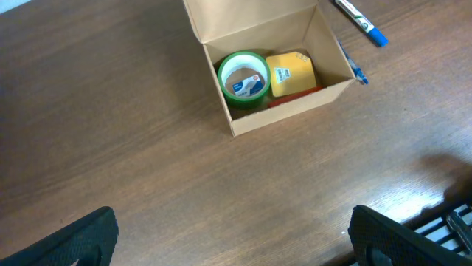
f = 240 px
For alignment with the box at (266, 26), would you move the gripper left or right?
right
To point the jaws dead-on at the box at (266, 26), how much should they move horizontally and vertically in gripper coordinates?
4.7 centimetres to the right; 5.7 centimetres up
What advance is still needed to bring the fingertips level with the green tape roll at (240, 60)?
36.7 centimetres
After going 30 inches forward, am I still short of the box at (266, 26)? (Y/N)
N
